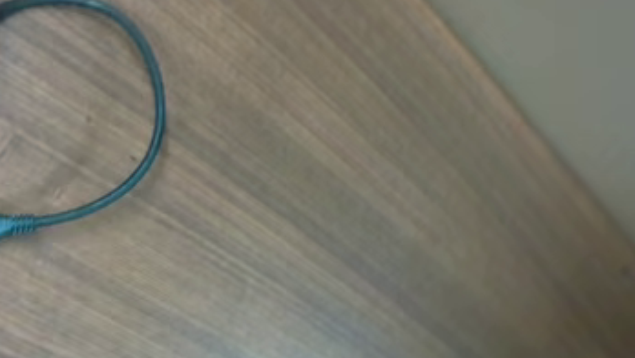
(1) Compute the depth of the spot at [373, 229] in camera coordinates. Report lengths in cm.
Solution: 46
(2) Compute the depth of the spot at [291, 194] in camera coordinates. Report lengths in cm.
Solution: 42
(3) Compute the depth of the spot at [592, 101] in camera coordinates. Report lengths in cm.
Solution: 54
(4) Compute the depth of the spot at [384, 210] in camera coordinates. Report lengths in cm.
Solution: 47
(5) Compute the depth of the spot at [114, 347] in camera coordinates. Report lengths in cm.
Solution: 33
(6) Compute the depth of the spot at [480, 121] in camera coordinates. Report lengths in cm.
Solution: 55
